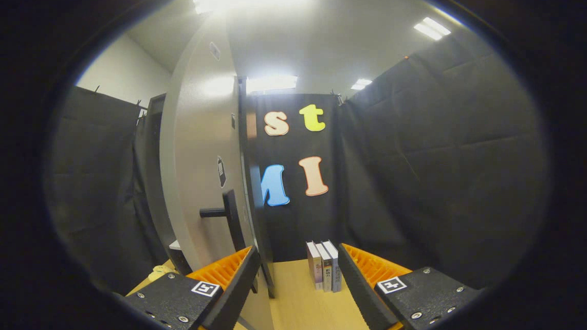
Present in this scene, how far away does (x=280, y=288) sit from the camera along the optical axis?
546 millimetres

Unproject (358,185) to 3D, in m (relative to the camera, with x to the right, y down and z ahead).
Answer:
(0.467, 0.168, 1.149)

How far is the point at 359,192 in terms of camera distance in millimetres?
1134

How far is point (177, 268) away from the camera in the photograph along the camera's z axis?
1.357 ft

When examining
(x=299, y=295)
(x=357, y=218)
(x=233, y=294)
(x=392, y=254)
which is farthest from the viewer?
(x=357, y=218)

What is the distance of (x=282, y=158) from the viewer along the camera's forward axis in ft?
4.186

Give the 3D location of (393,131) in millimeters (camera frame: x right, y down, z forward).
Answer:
(584, -235, 853)

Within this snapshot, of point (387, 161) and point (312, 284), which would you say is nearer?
point (312, 284)

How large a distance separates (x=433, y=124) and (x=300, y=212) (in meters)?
1.087

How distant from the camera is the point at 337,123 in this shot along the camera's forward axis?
139.6 centimetres

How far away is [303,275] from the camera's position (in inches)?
25.63

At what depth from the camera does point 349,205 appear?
1176mm

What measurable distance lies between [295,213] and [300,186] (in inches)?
9.37

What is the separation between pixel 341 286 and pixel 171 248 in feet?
2.255

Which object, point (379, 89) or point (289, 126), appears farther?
point (289, 126)

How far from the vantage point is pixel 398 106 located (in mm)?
774

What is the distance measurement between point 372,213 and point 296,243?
2.043 feet
